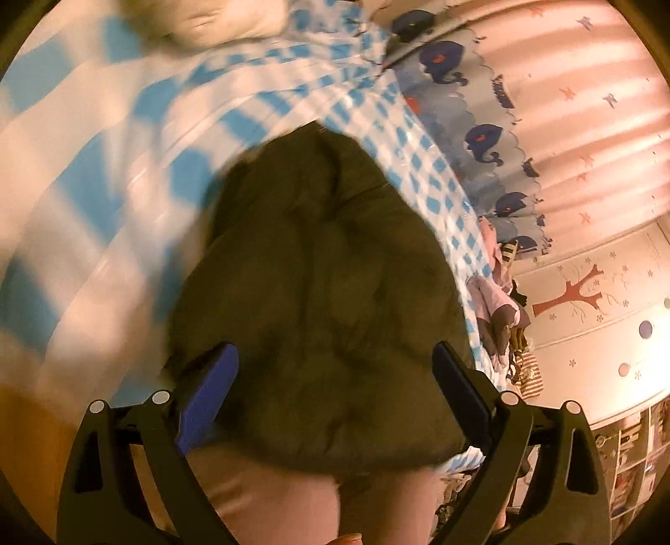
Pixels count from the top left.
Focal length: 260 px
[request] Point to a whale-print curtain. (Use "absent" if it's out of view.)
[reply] x=473, y=125
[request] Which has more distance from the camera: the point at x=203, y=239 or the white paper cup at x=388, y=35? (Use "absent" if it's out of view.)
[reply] absent
